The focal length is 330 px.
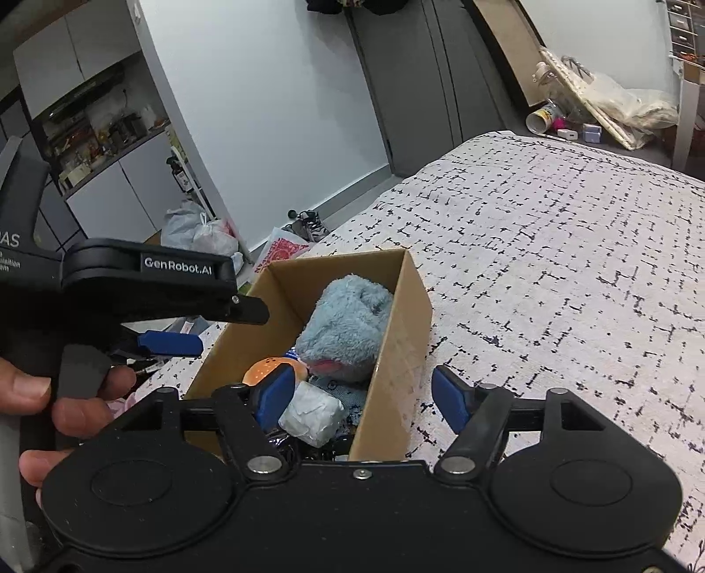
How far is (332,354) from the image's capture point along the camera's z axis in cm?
23.9

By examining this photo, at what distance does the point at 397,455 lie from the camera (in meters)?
0.20

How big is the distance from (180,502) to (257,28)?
1.54 m

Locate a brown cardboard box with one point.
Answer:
(396, 335)

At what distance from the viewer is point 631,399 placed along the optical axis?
0.18 meters

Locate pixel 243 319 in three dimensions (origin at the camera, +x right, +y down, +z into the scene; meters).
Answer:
(-0.068, 0.016, 0.181)

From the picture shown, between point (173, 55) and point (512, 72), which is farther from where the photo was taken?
point (173, 55)

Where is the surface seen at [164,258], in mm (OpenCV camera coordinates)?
(-86, -14, 125)

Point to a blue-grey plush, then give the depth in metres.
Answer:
[348,321], 0.243 metres

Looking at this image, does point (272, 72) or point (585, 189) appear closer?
point (585, 189)

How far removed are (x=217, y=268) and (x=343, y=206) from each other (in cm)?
154.6

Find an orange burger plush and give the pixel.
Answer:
(269, 370)

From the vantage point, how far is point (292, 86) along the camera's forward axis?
1236mm

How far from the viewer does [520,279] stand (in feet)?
1.08

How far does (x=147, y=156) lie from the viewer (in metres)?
1.85

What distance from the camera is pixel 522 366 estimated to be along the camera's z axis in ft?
0.85

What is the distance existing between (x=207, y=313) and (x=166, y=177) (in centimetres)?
245.1

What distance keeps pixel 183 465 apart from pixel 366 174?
5.799ft

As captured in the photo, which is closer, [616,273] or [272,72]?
[616,273]

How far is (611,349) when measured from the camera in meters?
0.23
